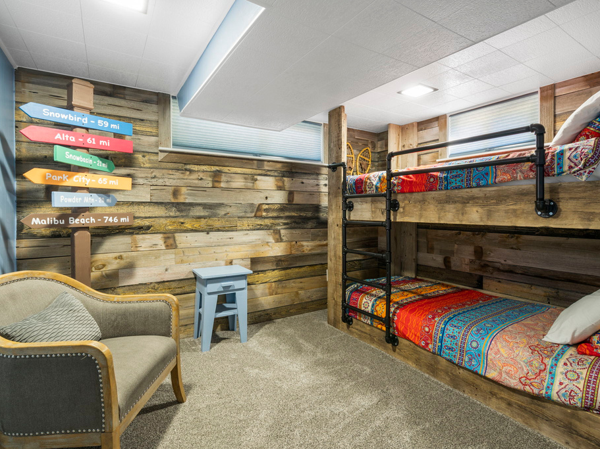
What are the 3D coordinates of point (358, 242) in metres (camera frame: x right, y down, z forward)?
(0.77, 0.23, 4.22)

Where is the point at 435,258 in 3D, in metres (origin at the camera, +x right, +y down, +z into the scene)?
(1.60, 0.39, 3.75)

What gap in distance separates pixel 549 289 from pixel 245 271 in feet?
8.98

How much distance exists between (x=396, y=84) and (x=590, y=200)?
1873mm

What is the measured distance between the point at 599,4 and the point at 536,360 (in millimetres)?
2030

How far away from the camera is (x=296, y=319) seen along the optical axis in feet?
12.0

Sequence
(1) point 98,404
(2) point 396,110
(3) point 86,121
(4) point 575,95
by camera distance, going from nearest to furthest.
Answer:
(1) point 98,404 → (3) point 86,121 → (4) point 575,95 → (2) point 396,110

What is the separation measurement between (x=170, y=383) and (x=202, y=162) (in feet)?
6.54

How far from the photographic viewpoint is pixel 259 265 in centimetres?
358

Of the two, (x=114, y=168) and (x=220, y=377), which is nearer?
(x=220, y=377)

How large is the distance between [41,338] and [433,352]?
226 cm

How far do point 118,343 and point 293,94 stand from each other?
205 cm

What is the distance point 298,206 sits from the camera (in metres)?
3.86

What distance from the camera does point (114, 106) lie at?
9.39ft

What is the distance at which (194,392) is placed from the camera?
215 centimetres

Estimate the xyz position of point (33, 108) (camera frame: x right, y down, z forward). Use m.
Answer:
(-1.57, -0.68, 1.93)

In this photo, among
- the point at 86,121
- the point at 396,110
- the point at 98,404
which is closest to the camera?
the point at 98,404

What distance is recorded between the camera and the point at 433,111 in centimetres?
369

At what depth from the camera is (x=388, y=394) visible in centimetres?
209

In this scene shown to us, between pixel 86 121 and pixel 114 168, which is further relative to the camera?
pixel 114 168

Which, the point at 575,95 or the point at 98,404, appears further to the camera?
the point at 575,95

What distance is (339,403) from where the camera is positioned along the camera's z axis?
201 cm

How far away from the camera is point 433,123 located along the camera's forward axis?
3.92 meters
